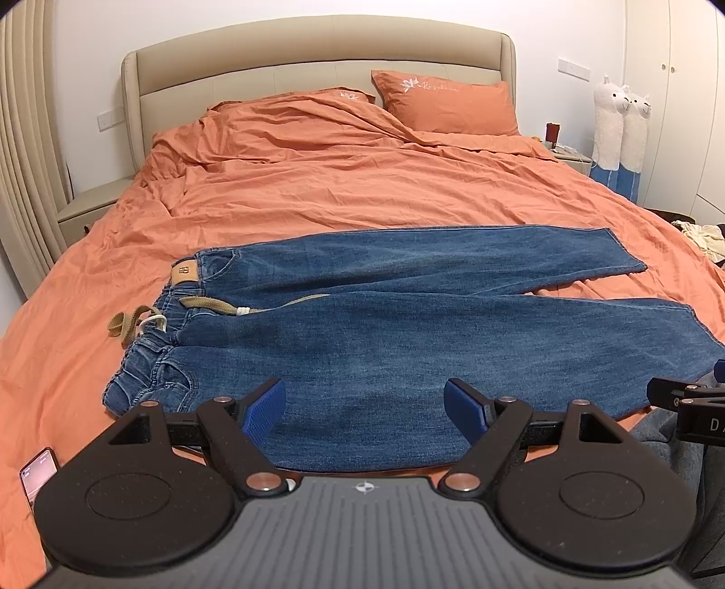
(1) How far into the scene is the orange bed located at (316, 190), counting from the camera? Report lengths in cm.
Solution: ~74.7 cm
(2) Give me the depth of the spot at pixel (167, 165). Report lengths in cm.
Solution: ~98.9 cm
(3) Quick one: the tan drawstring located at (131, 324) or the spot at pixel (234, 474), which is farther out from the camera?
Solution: The tan drawstring located at (131, 324)
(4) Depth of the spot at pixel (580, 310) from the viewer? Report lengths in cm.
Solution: ~40.6 cm
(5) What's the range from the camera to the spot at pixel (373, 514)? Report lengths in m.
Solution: ~0.051 m
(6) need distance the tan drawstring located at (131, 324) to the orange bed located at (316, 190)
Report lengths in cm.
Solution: ~51.9 cm
